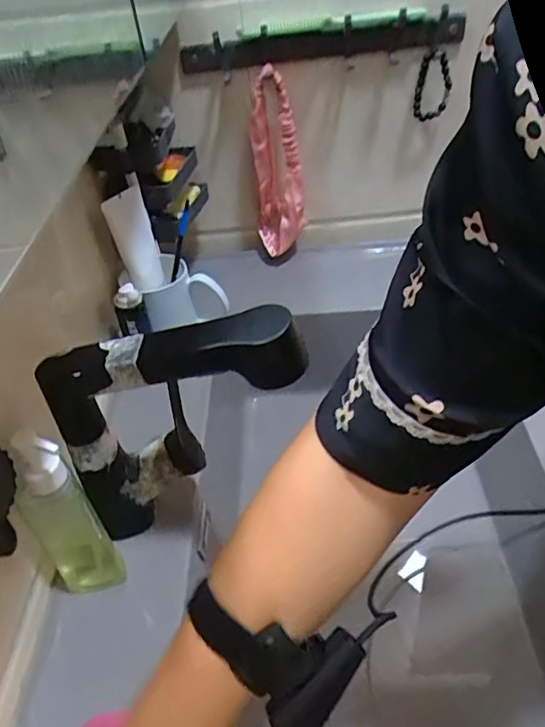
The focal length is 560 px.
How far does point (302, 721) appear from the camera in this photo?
33.4 centimetres

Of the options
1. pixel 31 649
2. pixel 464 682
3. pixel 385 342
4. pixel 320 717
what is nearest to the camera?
pixel 385 342

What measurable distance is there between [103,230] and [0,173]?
0.940 ft

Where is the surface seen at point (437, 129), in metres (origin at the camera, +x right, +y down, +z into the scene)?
(0.208, -0.294, 0.711)

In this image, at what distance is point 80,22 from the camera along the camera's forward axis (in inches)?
27.22

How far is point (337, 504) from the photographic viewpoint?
1.033ft

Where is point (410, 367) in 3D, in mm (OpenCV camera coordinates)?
(68, 2, 277)

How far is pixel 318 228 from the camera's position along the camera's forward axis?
78.7 centimetres

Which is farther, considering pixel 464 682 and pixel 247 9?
pixel 247 9

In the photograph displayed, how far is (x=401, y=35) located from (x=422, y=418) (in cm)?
52.9

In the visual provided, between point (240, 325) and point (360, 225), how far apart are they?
0.472m

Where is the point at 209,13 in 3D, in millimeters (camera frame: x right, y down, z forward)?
(-69, -380, 613)

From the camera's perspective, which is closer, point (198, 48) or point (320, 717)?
point (320, 717)

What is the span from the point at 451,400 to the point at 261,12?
1.627 feet

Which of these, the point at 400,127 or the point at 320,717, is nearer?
the point at 320,717

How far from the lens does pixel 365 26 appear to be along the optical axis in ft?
1.995

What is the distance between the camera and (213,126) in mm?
701

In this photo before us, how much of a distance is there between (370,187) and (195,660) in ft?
2.079

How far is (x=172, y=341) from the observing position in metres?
0.382

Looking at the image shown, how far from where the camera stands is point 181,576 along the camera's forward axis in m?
0.506

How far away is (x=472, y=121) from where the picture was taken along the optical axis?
260 millimetres

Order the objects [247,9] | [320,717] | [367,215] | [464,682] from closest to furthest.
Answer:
[320,717] < [464,682] < [247,9] < [367,215]

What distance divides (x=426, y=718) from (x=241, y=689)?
291 mm
